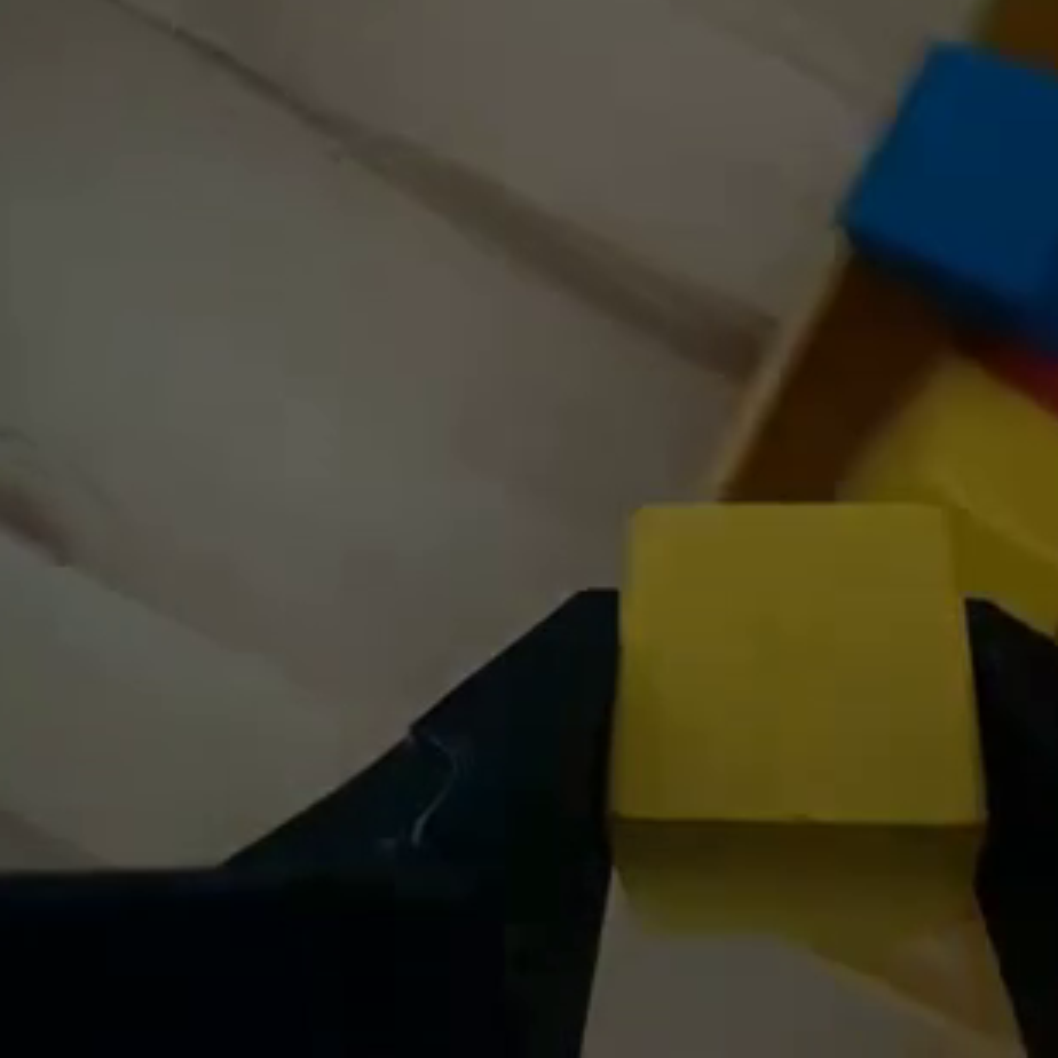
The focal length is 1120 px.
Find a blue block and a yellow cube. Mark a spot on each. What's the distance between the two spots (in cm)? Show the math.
Blue block: at (1001, 194), depth ~ 15.1 cm
Yellow cube: at (795, 750), depth ~ 8.7 cm
Difference across the image ~ 6.7 cm
Depth difference = 15.1 - 8.7 = 6.4 cm
Straight-line distance = sqrt(difference across the image**2 + depth difference**2) = sqrt(6.7**2 + 6.4**2) = 9.3 cm
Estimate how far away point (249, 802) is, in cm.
19.9
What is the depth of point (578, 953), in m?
0.083
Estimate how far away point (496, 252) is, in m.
0.201
